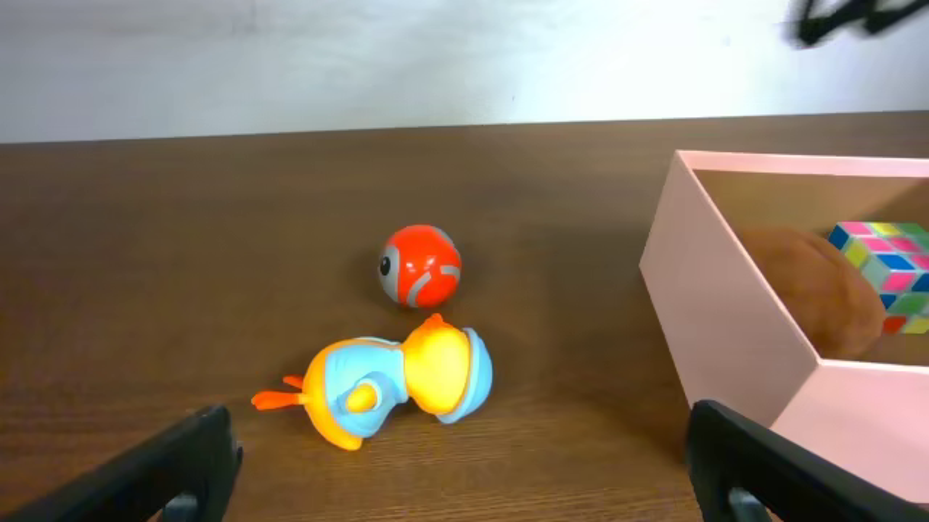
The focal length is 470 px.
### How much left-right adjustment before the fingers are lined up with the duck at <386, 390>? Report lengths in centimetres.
left: 3.9 cm

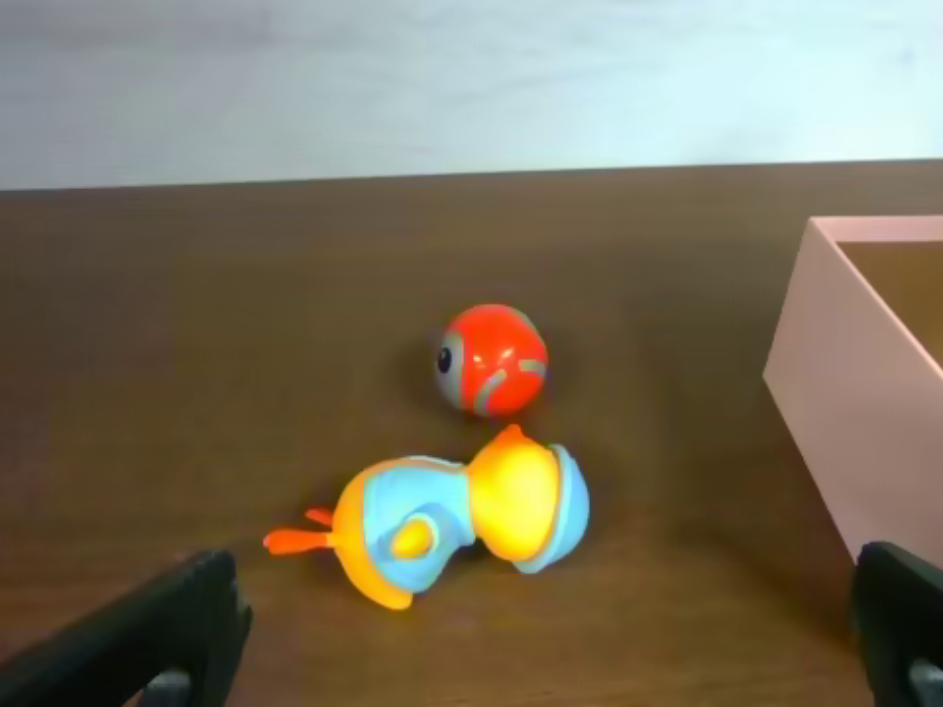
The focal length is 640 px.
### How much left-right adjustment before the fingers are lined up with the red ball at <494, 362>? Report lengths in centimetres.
left: 2.9 cm

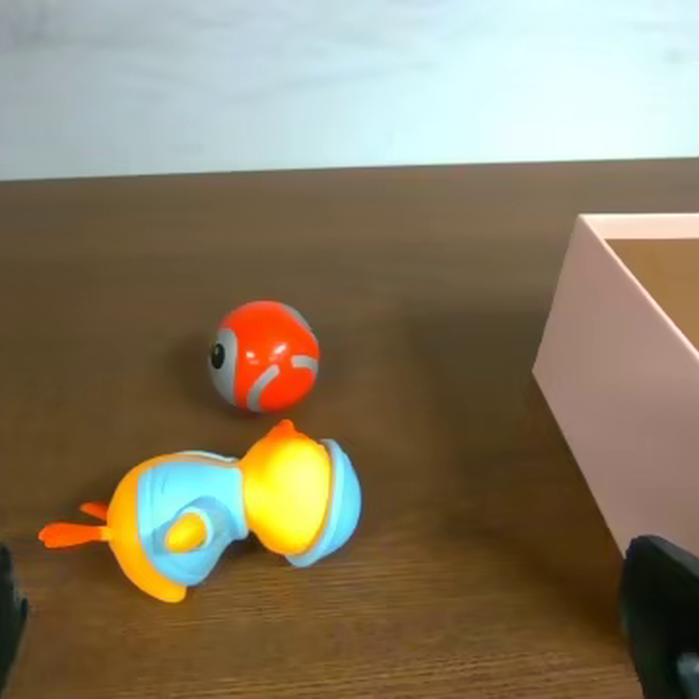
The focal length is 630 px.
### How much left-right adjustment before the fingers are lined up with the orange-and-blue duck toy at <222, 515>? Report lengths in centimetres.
left: 4.0 cm

